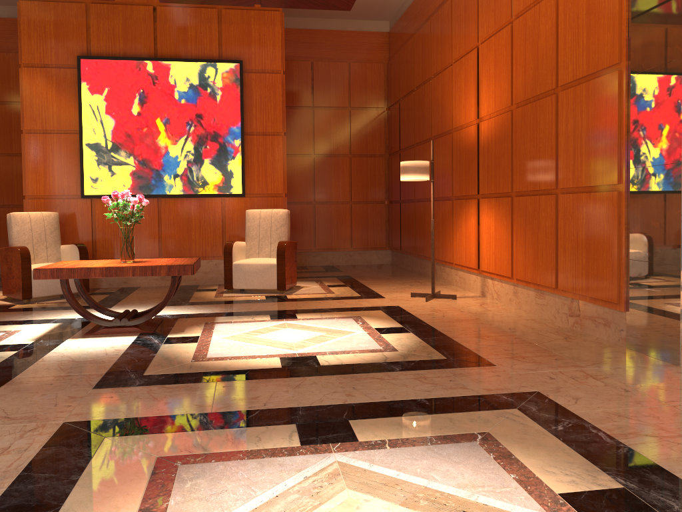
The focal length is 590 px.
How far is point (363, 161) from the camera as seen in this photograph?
10107 mm

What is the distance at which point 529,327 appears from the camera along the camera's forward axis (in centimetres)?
467

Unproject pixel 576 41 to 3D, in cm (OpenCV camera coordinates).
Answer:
(175, -142, 439)

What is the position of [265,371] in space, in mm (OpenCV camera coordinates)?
(-444, 817, 3463)

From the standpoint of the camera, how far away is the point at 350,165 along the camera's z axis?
1010 cm

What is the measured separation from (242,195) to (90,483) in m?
5.70

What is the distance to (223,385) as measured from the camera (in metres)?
3.21

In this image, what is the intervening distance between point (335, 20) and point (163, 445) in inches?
348

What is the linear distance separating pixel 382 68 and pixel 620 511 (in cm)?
906

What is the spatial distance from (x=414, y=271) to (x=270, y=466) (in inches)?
270

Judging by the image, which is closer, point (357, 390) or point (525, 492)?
point (525, 492)

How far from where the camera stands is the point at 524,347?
157 inches

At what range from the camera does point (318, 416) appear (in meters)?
2.70

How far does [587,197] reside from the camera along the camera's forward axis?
4.29 metres

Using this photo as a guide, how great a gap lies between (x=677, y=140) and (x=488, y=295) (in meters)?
3.03

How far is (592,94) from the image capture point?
420 cm

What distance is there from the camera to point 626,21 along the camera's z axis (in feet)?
12.6

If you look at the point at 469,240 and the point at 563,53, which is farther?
the point at 469,240

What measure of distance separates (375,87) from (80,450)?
860 cm

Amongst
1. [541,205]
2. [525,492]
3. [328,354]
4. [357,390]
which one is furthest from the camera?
[541,205]

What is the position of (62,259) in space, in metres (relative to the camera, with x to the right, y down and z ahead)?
(-3.24, 0.31, 6.88)

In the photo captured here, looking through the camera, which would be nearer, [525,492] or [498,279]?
[525,492]

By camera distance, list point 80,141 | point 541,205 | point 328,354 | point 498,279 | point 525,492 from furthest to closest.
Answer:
point 80,141
point 498,279
point 541,205
point 328,354
point 525,492
